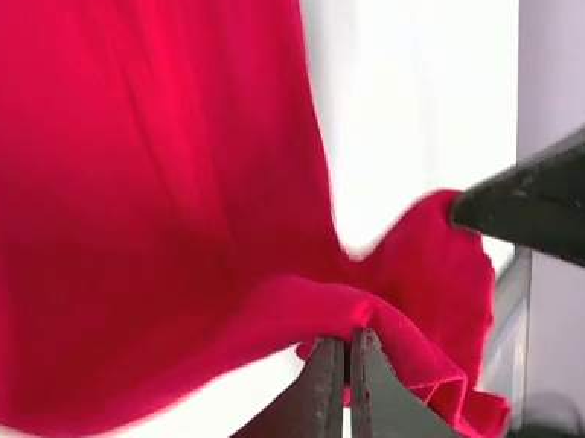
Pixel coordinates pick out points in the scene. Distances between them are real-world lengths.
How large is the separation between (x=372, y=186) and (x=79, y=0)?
22.9 cm

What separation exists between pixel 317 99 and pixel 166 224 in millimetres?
130

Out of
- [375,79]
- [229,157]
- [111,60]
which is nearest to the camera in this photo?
[111,60]

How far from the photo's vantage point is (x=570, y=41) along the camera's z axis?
597mm

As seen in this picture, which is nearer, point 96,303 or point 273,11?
point 96,303

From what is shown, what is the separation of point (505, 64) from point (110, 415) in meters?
0.497

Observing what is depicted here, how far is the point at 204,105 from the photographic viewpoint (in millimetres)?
260

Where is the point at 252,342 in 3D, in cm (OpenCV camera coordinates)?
(-1.3, 3.9, 18.7)

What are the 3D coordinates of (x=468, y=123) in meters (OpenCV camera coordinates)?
(0.155, -0.084, 0.517)

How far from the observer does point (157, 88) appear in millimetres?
238

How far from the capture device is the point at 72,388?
0.217 metres

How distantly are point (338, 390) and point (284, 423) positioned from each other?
0.019 metres

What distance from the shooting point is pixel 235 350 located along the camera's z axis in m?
0.192

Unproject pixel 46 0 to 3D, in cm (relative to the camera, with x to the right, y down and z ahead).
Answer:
(-7.8, -7.0, 20.5)

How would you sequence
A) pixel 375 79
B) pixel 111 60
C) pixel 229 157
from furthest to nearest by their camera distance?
pixel 375 79
pixel 229 157
pixel 111 60

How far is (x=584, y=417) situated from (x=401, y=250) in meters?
0.676

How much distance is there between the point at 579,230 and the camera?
23.7cm

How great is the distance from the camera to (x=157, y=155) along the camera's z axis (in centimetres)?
24.0

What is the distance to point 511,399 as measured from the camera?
754 mm

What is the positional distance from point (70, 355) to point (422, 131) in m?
0.311

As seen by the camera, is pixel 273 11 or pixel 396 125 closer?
pixel 273 11

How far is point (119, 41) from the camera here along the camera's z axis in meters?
0.226
